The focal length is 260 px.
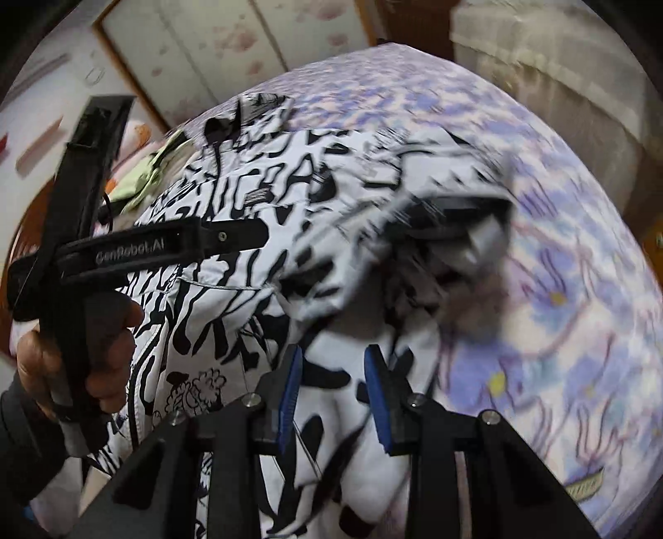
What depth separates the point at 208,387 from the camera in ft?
0.567

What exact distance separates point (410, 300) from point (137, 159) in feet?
5.302

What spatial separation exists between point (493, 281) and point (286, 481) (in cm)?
19.7

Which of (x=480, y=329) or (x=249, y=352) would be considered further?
(x=249, y=352)

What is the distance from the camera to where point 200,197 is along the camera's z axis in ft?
1.296

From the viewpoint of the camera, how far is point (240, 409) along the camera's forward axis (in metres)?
0.074

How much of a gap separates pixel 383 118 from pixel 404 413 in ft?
1.281

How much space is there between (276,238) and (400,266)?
0.143 m

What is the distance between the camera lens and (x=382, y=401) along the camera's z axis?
8.3cm

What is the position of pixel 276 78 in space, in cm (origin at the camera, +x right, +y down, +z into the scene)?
(-30.6, -113.7, 102.4)

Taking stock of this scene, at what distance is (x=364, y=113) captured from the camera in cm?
34.8

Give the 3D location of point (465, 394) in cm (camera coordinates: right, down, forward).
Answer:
(8.2, 6.7, 13.2)

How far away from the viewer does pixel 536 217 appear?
0.552ft

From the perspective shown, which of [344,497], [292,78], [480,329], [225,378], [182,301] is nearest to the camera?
[344,497]

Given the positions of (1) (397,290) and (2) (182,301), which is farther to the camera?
(2) (182,301)

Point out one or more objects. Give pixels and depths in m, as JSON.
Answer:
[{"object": "flowered bed", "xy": [551, 290], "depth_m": 0.136}]

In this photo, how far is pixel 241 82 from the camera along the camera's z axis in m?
1.509

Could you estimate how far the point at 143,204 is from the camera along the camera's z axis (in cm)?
46.8
